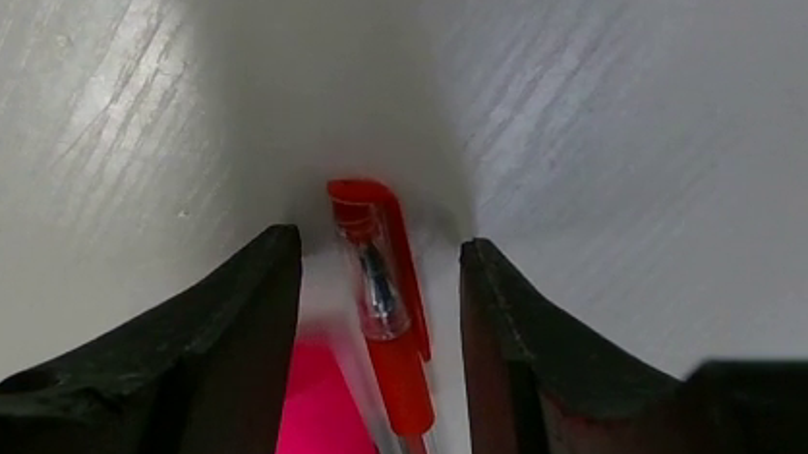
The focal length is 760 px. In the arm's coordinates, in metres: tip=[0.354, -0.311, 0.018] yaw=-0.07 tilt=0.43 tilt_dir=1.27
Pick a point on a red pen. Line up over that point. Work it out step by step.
Red pen: at (403, 377)
Going straight down, the gripper lands at: (375, 246)
Error right in the picture ≈ 0.005 m
Error up in the picture ≈ -0.031 m
Picture right, in the arm's axes = (cos(yaw), sin(yaw)) = (cos(-0.07), sin(-0.07)) = (0.998, -0.070)
Picture up, in the arm's axes = (-sin(yaw), cos(yaw)) = (0.070, 0.998)
Move = error right × picture right + error up × picture up = 0.005 × (0.998, -0.070) + (-0.031) × (0.070, 0.998) = (0.003, -0.031) m
Target = tip + move = (0.354, -0.311) + (0.003, -0.031) = (0.357, -0.342) m
Length of the move = √(0.003² + (-0.031)²) = 0.031 m
Lined up to begin with (within 0.02 m)? 0.031 ≥ 0.02, so no
